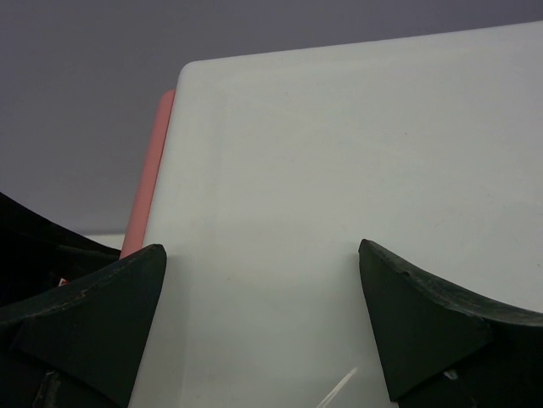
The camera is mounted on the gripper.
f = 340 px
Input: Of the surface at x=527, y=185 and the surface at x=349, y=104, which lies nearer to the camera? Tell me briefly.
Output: The surface at x=527, y=185 is closest.
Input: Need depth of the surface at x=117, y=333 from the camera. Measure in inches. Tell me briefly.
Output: Somewhere near 4.1 inches.
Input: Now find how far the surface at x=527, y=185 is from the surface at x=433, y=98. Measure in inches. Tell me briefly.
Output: The distance is about 2.8 inches.
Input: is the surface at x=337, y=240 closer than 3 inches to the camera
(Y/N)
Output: N
